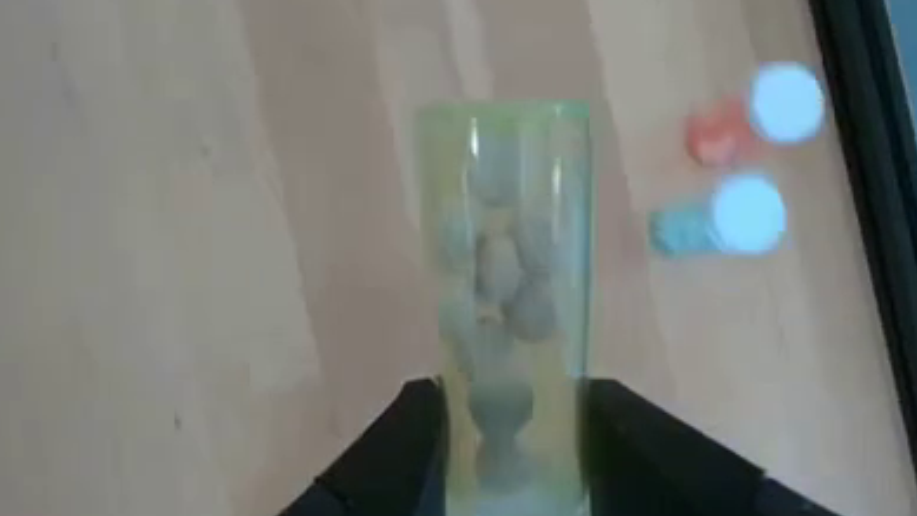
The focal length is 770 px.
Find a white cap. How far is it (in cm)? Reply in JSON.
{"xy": [786, 100], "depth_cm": 27.3}
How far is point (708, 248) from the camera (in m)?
0.30
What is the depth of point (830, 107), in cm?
32.5
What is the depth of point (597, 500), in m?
0.09
